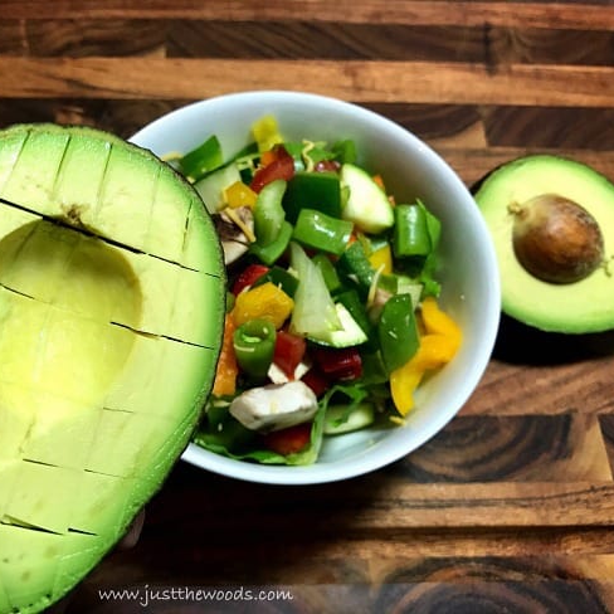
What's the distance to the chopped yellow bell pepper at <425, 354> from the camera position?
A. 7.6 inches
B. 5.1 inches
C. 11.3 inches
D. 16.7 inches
D
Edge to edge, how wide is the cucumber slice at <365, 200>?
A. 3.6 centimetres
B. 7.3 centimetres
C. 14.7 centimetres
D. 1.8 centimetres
D
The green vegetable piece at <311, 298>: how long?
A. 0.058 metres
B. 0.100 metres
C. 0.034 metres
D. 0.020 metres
C
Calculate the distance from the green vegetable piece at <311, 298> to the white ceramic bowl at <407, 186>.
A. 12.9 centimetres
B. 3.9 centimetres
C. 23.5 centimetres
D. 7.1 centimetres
D
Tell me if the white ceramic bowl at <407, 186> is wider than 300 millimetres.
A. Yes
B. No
B
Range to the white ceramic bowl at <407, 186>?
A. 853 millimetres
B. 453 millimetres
B
